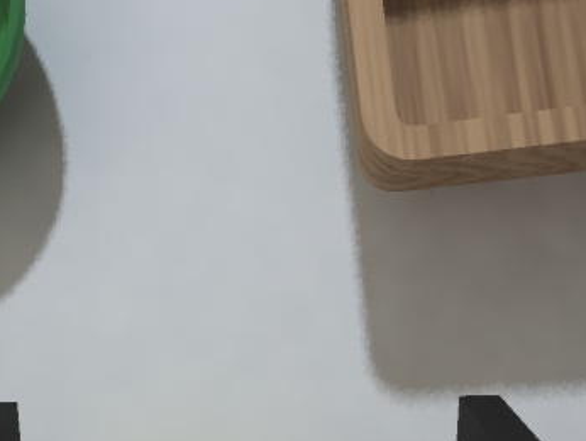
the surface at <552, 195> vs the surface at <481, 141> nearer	The surface at <481, 141>
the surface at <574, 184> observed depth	18.0 cm
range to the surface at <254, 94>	19.0 cm
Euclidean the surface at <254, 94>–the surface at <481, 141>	7.8 cm
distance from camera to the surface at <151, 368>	18.4 cm
